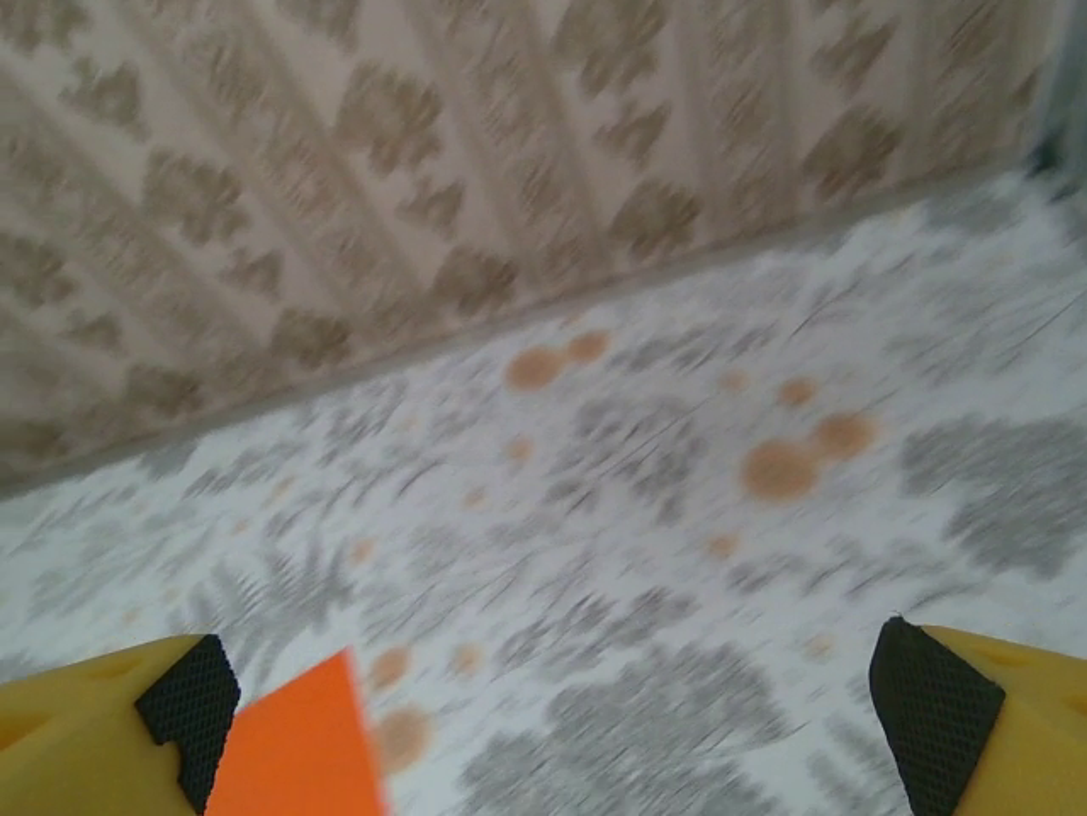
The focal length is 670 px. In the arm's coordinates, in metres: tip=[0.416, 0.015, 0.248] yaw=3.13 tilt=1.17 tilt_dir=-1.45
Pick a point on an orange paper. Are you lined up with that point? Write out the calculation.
Orange paper: pixel (296, 757)
Where the gripper would land if lowered straight down: below the image
Error right in the image ≈ -0.218 m
Error up in the image ≈ 0.055 m
Image right, in the arm's axes = (cos(yaw), sin(yaw)) = (cos(3.13), sin(3.13)) = (-1.000, 0.012)
Image up, in the arm's axes = (-sin(yaw), cos(yaw)) = (-0.012, -1.000)
Move = error right * image right + error up * image up = -0.218 * (-1.000, 0.012) + 0.055 * (-0.012, -1.000) = (0.217, -0.058) m
Target = tip + move = (0.416, 0.015) + (0.217, -0.058) = (0.633, -0.043) m
Distance to move = sqrt(0.217^2 + (-0.058)^2) = 0.225 m
Lined up (within 0.02 m)? 0.225 >= 0.02, so no
